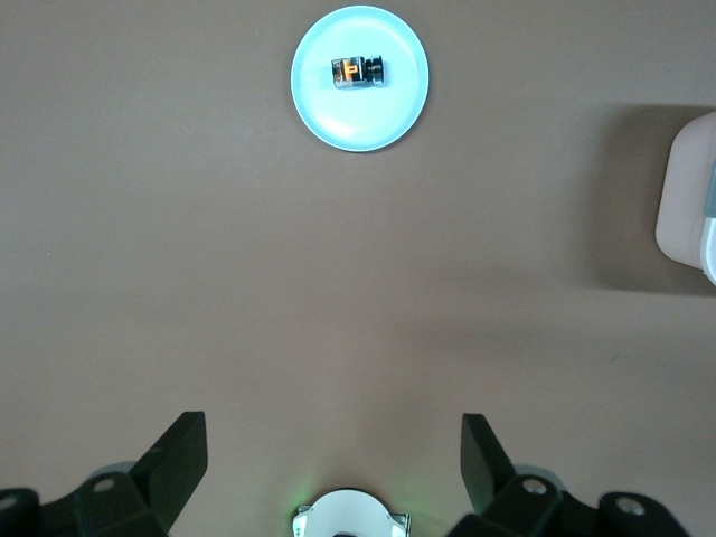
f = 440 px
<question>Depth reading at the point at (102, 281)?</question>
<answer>approximately 67.3 centimeters</answer>
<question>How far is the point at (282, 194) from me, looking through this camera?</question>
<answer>approximately 63.2 centimeters</answer>
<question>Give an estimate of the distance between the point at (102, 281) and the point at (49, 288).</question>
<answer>approximately 8.9 centimeters</answer>
